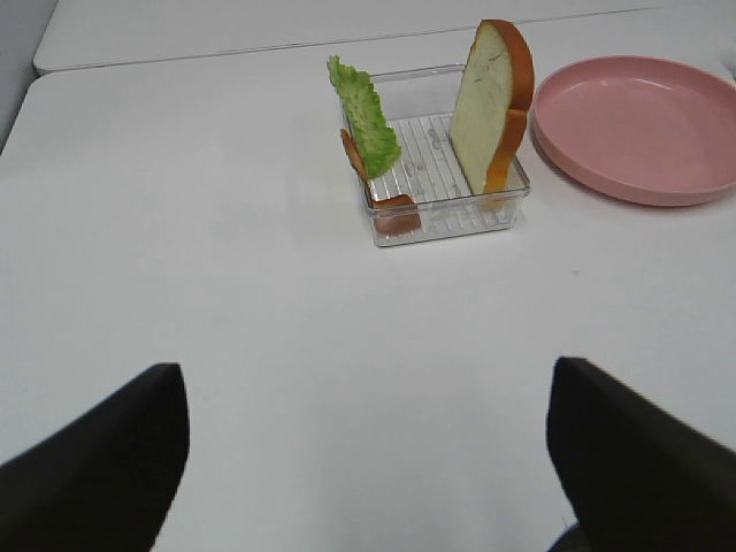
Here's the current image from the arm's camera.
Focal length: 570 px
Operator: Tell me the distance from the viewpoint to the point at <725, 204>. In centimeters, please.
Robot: 50.3
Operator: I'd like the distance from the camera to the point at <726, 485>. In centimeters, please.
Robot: 7.2
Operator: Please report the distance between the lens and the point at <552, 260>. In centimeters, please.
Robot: 46.6
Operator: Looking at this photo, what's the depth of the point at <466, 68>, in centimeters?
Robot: 51.0
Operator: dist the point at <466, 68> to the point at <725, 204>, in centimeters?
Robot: 25.7
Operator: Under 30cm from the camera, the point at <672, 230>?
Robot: No.
